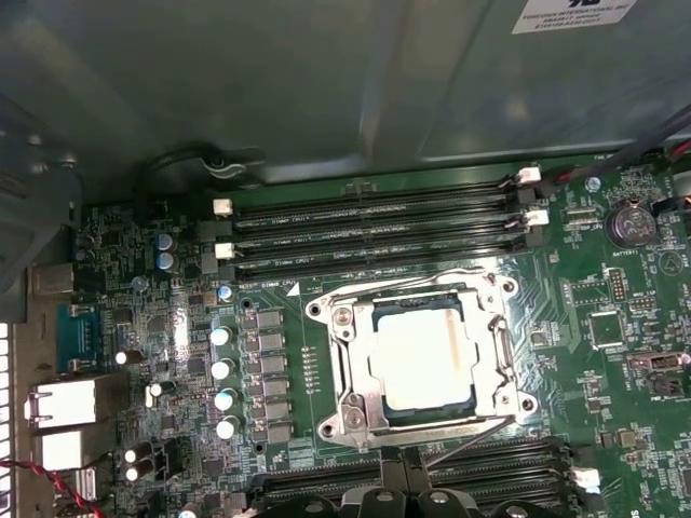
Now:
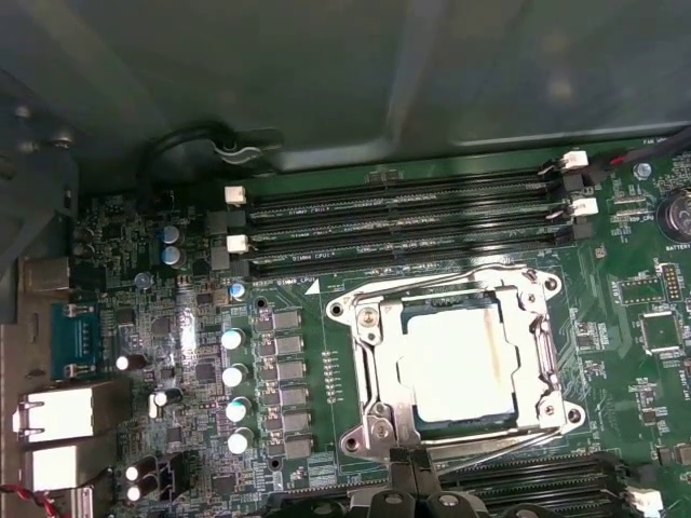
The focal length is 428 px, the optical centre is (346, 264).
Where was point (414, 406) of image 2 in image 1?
[383, 396]
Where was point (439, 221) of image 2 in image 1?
[408, 230]
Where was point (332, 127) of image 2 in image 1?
[309, 147]
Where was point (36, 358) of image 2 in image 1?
[43, 354]
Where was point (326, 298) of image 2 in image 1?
[305, 299]
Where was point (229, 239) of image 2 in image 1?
[217, 246]
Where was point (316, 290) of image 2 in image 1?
[297, 292]
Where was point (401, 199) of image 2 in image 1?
[373, 209]
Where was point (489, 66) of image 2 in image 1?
[442, 98]
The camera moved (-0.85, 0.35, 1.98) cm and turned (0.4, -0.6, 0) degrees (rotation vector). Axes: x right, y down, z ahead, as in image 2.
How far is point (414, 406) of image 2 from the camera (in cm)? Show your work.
In image 1: (383, 396)
Lens distortion: small
Without the rotation = (383, 396) rotated by (-0.4, 0.6, 0) degrees = (388, 399)
Disparity in x = 388 - 414 = -26 px
Pixels from centre = 388 - 346 = 42 px
Depth = (focal length * move right - pixels from centre * move ahead) / disparity = (428 * (-0.85) - 42 * 1.98) / (-26) = (-363.8 - 83.16) / (-26) = -446.96 / (-26) = 17.2 cm
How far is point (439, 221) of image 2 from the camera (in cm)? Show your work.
In image 1: (408, 230)
Lens distortion: small
Without the rotation = (408, 230) rotated by (-0.4, 0.6, 0) degrees = (413, 233)
Disparity in x = 413 - 439 = -26 px
Pixels from centre = 413 - 346 = 67 px
Depth = (focal length * move right - pixels from centre * move ahead) / disparity = (428 * (-0.85) - 67 * 1.98) / (-26) = (-363.8 - 132.66) / (-26) = -496.46 / (-26) = 19.1 cm
